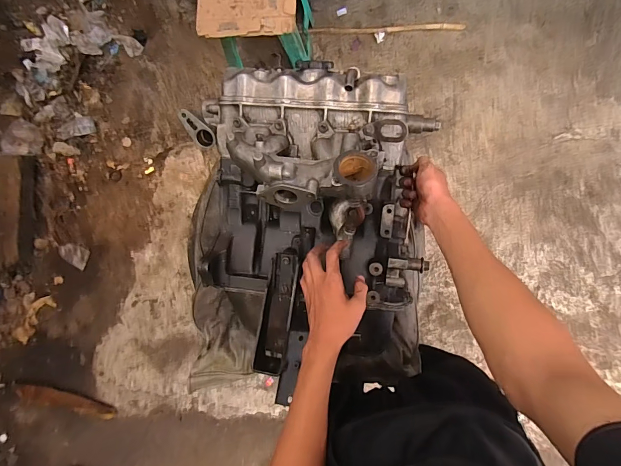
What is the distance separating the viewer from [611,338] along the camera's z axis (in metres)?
1.184

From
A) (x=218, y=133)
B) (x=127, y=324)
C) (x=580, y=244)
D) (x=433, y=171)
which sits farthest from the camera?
(x=127, y=324)

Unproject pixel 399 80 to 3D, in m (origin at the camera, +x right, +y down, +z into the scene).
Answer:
(0.143, -0.246, 0.579)

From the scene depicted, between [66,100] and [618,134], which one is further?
[66,100]

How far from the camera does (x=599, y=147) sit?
1.270 meters

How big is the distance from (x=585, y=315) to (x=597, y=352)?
12.1 cm

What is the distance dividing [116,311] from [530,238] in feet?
5.146

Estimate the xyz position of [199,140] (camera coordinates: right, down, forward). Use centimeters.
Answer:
(-20.1, -16.6, 64.5)

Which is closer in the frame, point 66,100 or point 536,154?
point 536,154

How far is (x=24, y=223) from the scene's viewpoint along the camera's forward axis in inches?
54.91

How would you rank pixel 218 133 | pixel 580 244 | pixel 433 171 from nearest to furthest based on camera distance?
pixel 433 171
pixel 218 133
pixel 580 244

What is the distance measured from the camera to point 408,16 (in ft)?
4.651

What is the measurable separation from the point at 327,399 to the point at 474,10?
5.104 feet

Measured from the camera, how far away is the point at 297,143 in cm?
60.7

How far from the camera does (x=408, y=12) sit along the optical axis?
1.421 meters

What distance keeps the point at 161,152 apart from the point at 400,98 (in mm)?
1153

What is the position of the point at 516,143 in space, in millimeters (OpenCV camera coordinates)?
(754, -326, 1315)

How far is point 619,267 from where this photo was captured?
1.209 meters

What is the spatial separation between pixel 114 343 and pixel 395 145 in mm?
1300

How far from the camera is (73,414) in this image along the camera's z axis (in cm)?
133.5

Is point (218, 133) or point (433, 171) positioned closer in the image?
point (433, 171)

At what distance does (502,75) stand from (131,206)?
1527mm

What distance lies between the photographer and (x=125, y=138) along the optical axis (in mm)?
1477
